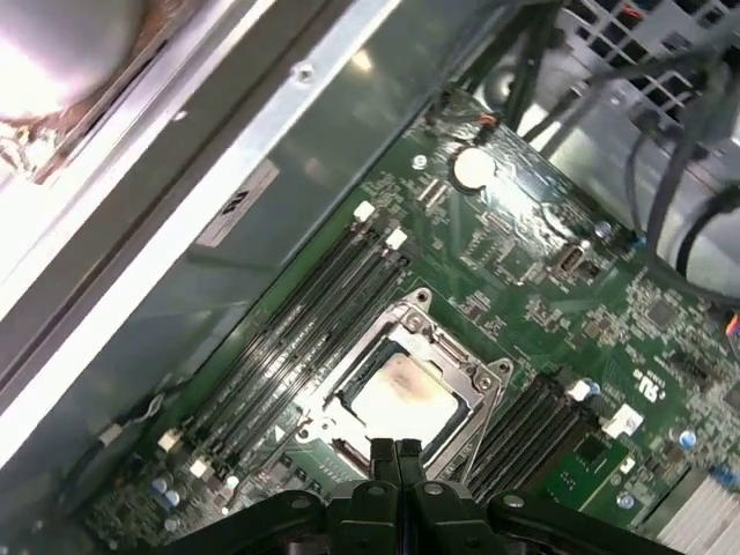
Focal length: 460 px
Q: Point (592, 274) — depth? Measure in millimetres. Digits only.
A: 234
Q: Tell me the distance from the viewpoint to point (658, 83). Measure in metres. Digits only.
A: 0.228
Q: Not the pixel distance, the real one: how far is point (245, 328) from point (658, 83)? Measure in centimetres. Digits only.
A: 24.3
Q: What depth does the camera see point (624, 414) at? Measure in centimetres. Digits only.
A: 23.5
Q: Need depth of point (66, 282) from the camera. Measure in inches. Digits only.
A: 3.5
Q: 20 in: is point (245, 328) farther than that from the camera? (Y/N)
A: N
